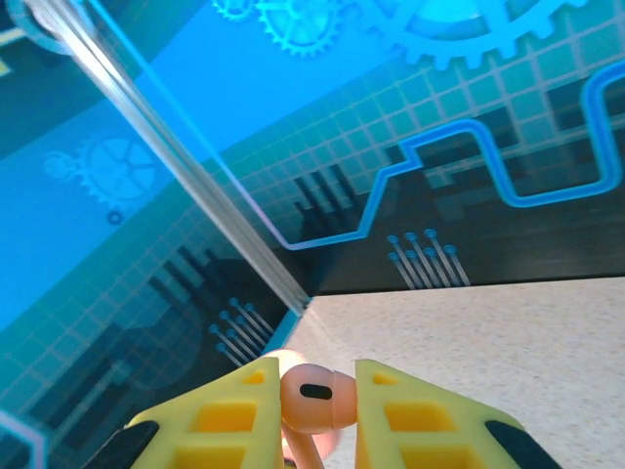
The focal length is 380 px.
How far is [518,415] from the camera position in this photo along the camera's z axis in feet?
1.518

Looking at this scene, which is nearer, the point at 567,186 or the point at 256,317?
the point at 567,186

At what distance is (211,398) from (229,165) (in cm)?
72.9

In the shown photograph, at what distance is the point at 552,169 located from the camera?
477 mm

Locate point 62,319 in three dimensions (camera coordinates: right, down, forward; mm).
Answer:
(-411, 133, 620)

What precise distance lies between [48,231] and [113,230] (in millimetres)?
102

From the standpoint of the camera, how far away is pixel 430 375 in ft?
1.892

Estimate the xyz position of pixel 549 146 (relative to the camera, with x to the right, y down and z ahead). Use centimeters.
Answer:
(28.7, -11.2, 46.1)

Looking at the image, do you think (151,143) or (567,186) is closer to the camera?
(567,186)

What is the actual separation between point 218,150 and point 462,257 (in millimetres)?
494

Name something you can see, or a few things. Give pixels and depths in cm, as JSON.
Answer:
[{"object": "pink earbud", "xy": [314, 397], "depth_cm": 8.5}]

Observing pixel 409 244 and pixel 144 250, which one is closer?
pixel 409 244

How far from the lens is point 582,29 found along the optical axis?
0.375 metres

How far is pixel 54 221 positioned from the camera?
2.067ft

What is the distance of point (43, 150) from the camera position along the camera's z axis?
631 mm

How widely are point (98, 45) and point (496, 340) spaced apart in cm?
83.3

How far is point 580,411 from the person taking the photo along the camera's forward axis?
429 mm

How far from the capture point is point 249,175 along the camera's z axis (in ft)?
2.482
